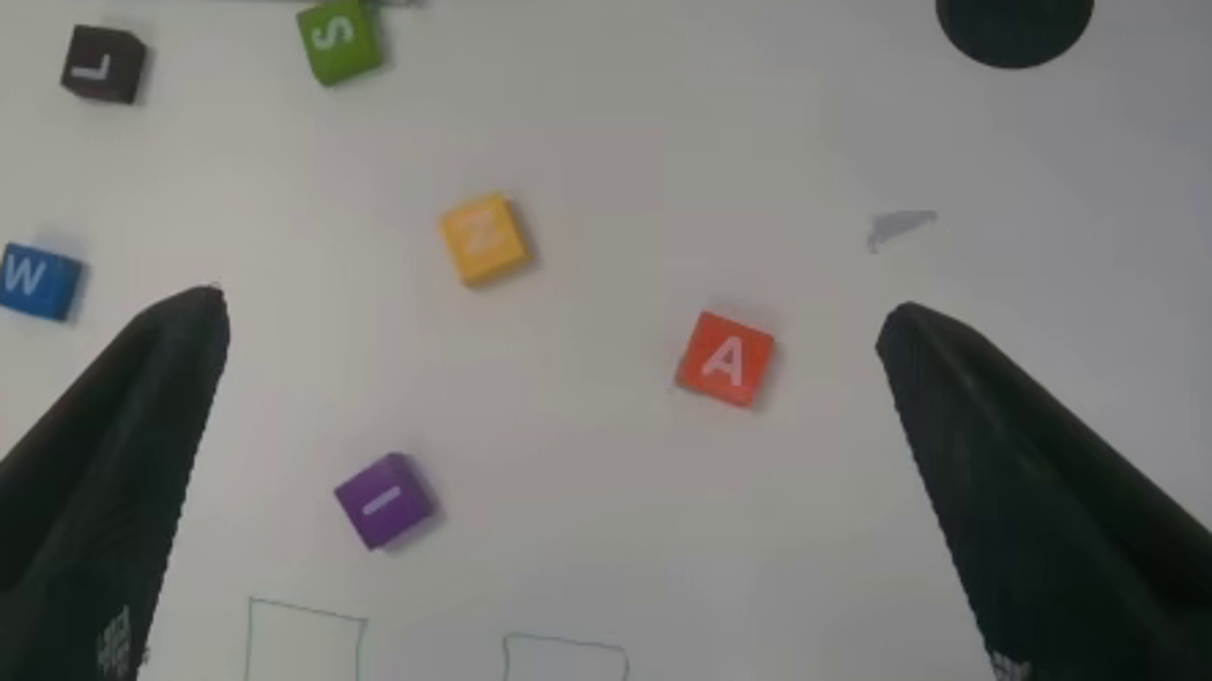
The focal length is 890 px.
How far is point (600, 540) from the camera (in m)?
0.361
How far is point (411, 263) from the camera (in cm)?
38.5
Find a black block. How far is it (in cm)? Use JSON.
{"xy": [102, 61], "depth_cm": 40.0}
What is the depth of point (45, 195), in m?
0.417
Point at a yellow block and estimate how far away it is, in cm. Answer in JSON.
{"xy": [480, 228], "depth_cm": 36.6}
